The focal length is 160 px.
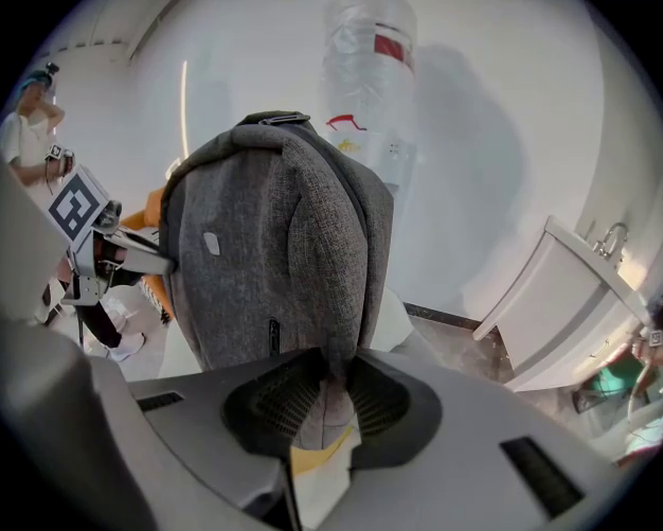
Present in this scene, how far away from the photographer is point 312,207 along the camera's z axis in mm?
81

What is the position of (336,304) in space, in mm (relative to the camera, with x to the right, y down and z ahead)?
(3, 21, 86)

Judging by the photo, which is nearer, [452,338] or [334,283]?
[334,283]

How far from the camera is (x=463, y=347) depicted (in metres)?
0.714

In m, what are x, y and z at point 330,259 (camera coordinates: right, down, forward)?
(0.000, -0.003, 0.083)

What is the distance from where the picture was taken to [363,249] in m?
0.090

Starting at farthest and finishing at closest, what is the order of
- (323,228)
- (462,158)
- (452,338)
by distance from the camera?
1. (452,338)
2. (462,158)
3. (323,228)

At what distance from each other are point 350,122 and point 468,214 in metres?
0.555

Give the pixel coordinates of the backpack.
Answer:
(278, 240)

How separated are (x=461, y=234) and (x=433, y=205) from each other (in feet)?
0.589

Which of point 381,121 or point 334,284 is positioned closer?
point 334,284

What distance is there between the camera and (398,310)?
364mm

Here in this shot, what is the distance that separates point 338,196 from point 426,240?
2.253ft

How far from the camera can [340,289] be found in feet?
0.277

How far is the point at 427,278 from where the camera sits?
720mm

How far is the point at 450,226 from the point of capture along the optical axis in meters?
0.558

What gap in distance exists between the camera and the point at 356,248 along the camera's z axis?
0.086m

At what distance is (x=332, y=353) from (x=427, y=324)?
988 mm
